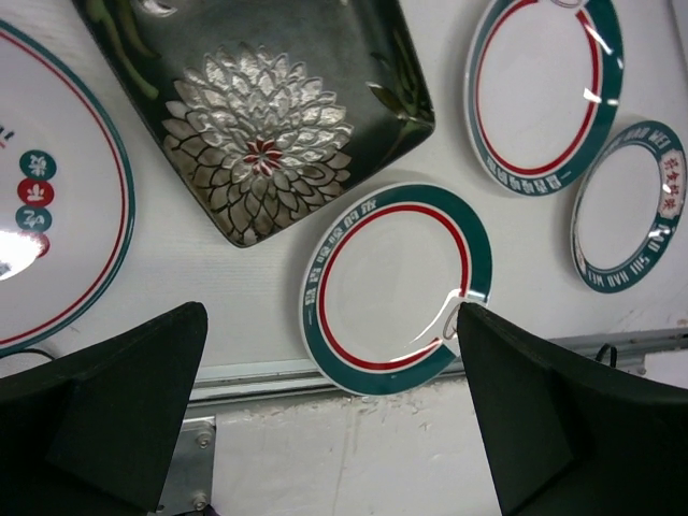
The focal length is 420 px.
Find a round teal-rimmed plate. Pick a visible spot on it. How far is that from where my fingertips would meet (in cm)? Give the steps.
Where the fingertips would meet: at (330, 310), depth ≈ 14.9 cm
Round teal-rimmed plate: at (631, 194), depth ≈ 49.9 cm
Ahead = object depth − fingertip depth = 49.9 − 14.9 = 35.0 cm
Right of the fingertips ≈ 34.8 cm
Down from the fingertips ≈ -10.0 cm
Total distance = √(ahead² + right² + down²) = √(35.0² + 34.8² + (-10.0)²) = 50.4 cm
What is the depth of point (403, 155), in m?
0.334
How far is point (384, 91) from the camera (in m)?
0.323
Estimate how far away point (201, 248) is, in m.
0.306
